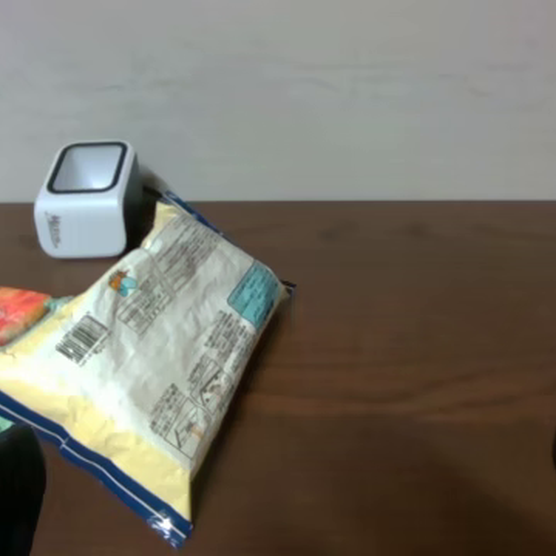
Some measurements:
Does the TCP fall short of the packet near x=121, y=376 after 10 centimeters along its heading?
yes
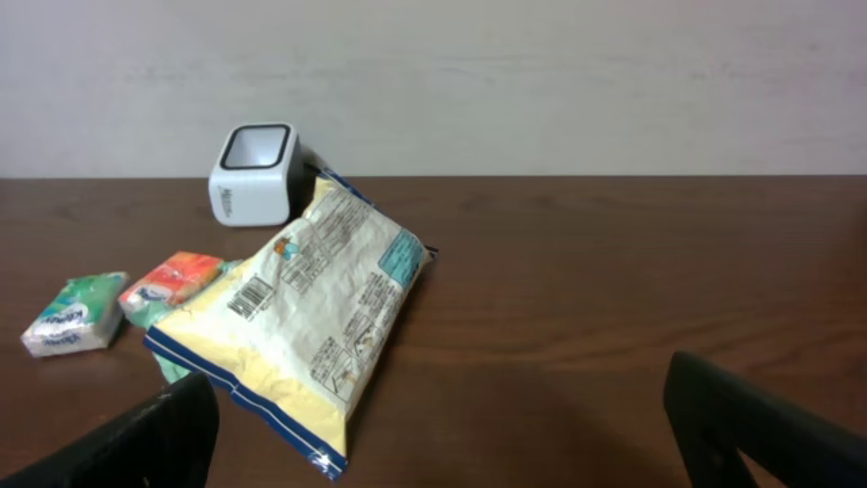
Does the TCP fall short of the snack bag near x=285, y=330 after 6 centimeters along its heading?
yes
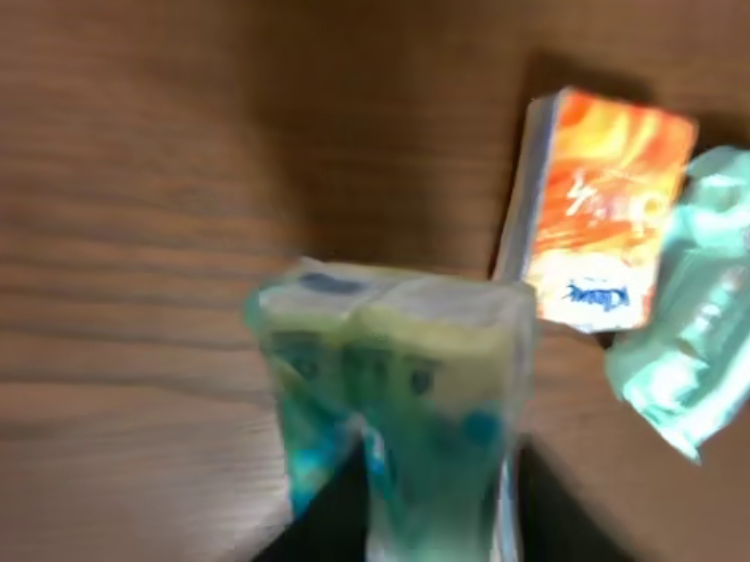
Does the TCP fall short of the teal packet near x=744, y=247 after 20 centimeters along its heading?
no
